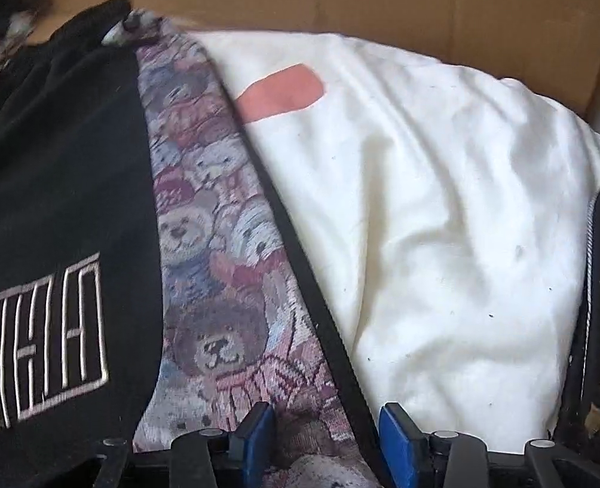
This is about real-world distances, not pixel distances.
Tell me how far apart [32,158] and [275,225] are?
189mm

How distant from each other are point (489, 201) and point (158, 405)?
170 millimetres

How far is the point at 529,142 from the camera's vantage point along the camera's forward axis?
21.2cm

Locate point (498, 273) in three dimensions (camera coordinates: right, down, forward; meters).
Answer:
(0.084, 0.011, 0.174)

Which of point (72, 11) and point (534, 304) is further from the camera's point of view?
point (72, 11)

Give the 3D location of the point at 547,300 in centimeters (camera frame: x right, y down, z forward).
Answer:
(10.1, 2.1, 16.0)

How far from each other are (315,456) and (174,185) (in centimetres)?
15.4

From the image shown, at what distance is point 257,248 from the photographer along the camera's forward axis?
0.628 feet

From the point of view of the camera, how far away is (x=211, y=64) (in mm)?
296

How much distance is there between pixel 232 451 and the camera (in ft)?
0.29

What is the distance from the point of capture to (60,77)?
1.029 ft

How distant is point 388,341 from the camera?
0.16 metres

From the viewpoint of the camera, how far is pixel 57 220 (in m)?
0.22

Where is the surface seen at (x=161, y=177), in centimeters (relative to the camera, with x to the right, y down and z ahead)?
(-7.4, -3.7, 23.0)

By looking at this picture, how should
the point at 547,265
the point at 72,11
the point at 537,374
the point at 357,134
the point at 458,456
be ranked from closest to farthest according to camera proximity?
the point at 458,456, the point at 537,374, the point at 547,265, the point at 357,134, the point at 72,11

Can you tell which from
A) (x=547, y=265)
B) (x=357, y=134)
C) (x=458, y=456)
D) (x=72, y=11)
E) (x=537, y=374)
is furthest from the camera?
(x=72, y=11)

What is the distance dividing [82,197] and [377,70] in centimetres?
19.6

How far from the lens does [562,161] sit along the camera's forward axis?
20.4cm

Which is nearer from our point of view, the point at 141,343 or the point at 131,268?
the point at 141,343

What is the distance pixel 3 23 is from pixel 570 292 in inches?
29.46

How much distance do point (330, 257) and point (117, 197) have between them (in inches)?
4.79

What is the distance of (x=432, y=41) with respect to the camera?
11.57 inches

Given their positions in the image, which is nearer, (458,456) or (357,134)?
(458,456)
